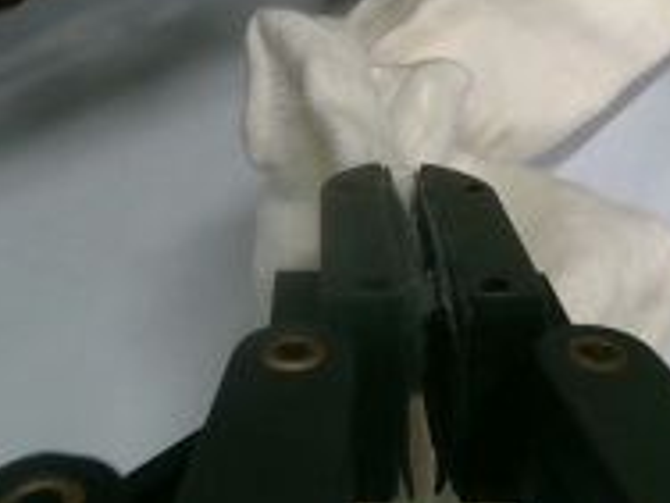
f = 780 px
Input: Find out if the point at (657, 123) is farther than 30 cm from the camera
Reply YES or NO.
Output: NO
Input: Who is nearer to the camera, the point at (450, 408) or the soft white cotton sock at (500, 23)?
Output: The point at (450, 408)
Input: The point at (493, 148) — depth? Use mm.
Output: 177 mm
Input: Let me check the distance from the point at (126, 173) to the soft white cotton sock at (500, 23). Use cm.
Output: 9.4 cm
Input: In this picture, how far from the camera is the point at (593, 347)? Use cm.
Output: 7.3 cm
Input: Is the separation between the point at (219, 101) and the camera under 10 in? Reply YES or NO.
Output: YES
